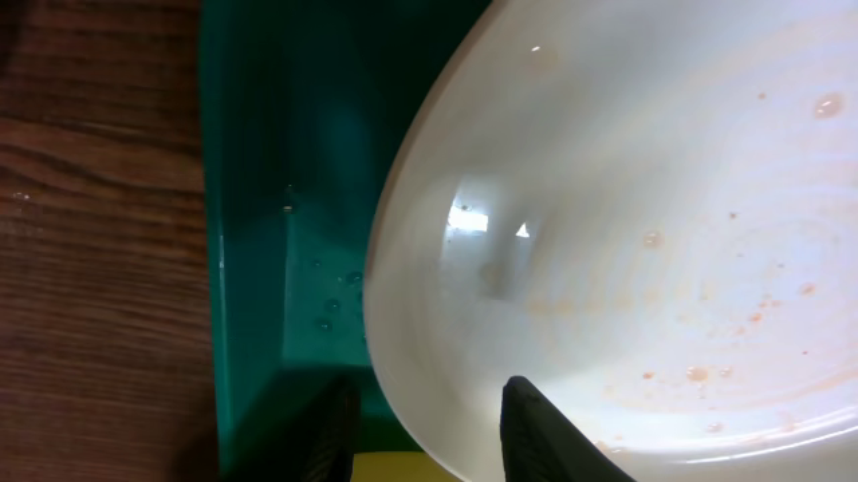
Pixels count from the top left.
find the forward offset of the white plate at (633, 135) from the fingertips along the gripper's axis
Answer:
Estimated 23 millimeters.
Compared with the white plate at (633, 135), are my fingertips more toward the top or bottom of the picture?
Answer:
The fingertips are closer to the bottom edge than the white plate at (633, 135).
